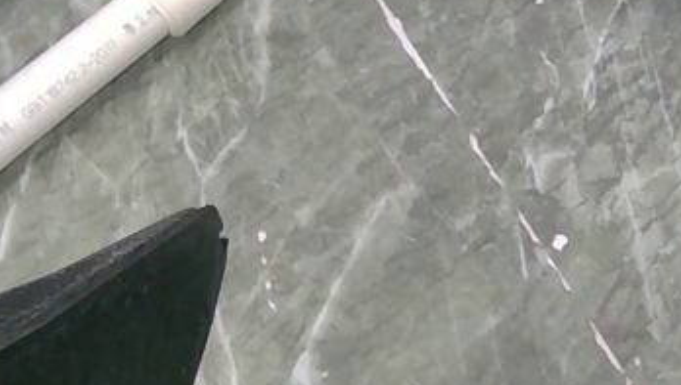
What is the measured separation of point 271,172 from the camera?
1.241ft

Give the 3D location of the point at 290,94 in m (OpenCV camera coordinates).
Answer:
(-0.021, -0.044, 0.389)

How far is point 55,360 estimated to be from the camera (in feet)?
0.338

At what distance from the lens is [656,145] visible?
38.0 centimetres

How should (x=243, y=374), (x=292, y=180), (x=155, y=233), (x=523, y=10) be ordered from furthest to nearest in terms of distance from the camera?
1. (x=523, y=10)
2. (x=292, y=180)
3. (x=243, y=374)
4. (x=155, y=233)

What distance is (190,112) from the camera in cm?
38.7

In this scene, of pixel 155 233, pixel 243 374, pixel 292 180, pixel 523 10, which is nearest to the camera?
pixel 155 233

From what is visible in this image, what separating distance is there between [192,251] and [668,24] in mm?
330

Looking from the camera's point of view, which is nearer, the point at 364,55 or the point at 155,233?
the point at 155,233

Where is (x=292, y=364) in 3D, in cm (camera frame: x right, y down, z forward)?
(-1.8, 6.9, 35.4)

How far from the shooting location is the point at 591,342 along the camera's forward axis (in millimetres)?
354

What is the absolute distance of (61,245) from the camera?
0.370 m

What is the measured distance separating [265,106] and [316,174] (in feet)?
0.129

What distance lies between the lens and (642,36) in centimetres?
39.6

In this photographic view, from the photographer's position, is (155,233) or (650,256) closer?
(155,233)

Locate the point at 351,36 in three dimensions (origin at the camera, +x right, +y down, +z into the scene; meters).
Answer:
(0.006, -0.073, 0.397)

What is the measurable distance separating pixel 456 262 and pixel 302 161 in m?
0.081

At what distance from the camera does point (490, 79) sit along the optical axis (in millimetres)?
391

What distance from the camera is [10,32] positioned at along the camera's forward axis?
0.399m

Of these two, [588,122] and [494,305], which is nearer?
[494,305]

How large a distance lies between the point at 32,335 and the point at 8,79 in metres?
0.291

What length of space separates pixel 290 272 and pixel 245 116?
0.241 ft
